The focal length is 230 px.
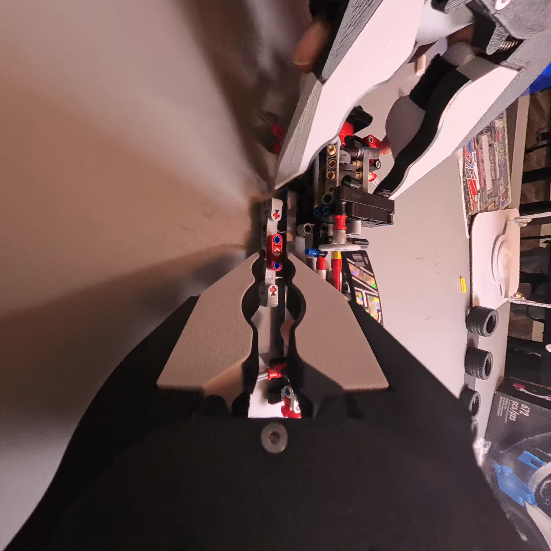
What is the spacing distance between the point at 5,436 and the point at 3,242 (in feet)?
0.276

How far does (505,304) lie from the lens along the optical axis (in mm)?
441

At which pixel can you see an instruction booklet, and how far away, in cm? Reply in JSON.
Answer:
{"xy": [486, 167], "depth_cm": 36.2}

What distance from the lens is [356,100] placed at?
0.112m

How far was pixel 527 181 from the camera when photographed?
4.764 feet

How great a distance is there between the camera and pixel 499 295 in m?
0.411

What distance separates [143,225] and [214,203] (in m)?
0.042

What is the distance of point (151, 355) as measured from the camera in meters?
0.072

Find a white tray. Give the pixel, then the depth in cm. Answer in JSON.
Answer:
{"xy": [495, 256], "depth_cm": 38.1}

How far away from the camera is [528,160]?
2.149 meters

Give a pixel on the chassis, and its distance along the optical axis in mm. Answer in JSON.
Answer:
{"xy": [351, 203], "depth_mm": 134}

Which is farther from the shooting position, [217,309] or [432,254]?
[432,254]

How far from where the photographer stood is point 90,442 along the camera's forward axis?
52mm

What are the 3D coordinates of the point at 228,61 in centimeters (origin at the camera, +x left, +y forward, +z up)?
(2.9, 14.4, 13.3)

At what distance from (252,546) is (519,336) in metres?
3.289

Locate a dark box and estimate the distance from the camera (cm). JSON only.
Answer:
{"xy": [521, 417], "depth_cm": 39.4}

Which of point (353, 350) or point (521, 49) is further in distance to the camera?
point (521, 49)

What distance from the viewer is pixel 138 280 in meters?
0.125

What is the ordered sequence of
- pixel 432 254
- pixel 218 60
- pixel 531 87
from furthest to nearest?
pixel 531 87
pixel 432 254
pixel 218 60

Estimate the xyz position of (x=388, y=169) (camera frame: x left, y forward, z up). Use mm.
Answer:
(-114, 234, 108)

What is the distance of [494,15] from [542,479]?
582 millimetres
